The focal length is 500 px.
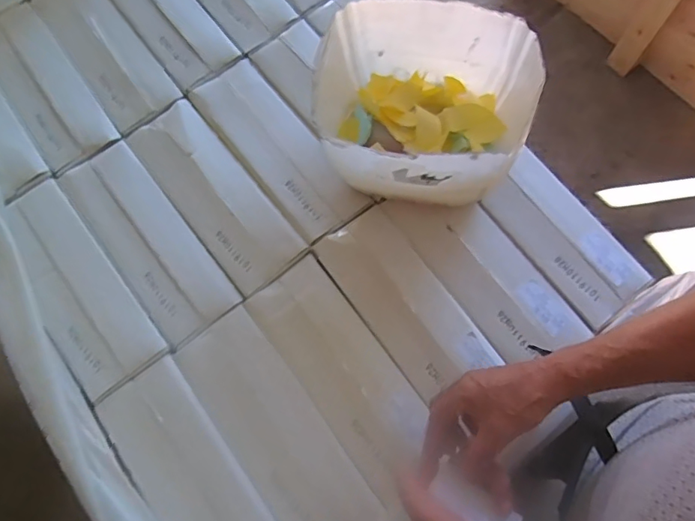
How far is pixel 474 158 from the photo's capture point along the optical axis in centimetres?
51.2

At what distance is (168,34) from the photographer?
809mm

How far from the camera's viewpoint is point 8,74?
0.803 m

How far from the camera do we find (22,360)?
657 millimetres

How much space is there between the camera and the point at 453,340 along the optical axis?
2.074ft

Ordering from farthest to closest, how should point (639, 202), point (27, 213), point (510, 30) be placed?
point (639, 202) > point (27, 213) > point (510, 30)

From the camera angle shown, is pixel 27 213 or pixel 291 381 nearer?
pixel 291 381

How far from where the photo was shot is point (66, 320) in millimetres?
677

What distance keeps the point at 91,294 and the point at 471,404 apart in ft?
1.679

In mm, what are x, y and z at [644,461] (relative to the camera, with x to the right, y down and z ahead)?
(201, 136, 334)

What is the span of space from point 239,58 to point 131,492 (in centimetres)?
61.0

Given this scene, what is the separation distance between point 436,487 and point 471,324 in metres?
0.219

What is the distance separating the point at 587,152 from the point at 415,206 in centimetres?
115.9

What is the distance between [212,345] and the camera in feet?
2.145

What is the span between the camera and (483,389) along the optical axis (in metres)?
0.462

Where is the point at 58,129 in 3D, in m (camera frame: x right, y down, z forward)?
(-0.430, -0.197, 0.776)

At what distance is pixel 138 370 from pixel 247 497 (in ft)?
0.678

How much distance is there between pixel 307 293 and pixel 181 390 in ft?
0.635

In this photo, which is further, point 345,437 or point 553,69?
point 553,69

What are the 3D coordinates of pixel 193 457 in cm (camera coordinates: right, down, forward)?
(-18.0, 23.1, 61.8)

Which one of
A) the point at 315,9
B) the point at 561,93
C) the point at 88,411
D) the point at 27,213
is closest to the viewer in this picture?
the point at 88,411

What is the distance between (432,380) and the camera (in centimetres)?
62.0

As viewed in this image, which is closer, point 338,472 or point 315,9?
point 338,472
